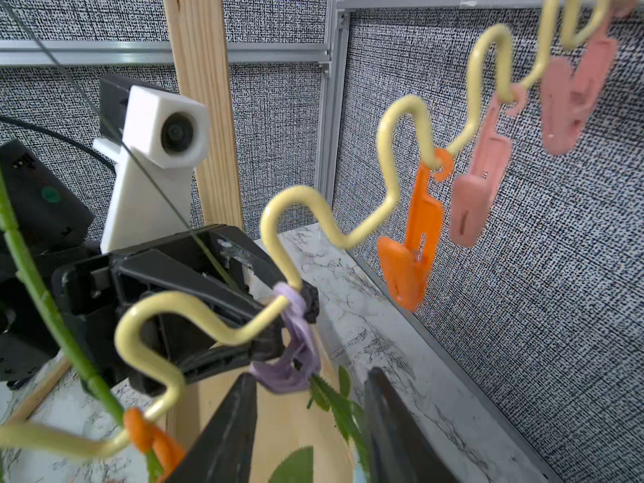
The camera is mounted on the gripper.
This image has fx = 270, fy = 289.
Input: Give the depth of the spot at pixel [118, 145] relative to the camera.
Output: roughly 5.3 inches
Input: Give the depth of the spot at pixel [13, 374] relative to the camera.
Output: roughly 6.8 inches
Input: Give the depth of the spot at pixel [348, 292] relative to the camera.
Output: roughly 23.0 inches
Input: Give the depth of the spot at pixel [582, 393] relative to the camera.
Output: roughly 12.9 inches
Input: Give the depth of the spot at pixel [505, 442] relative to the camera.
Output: roughly 15.4 inches
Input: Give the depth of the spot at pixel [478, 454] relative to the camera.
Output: roughly 14.9 inches
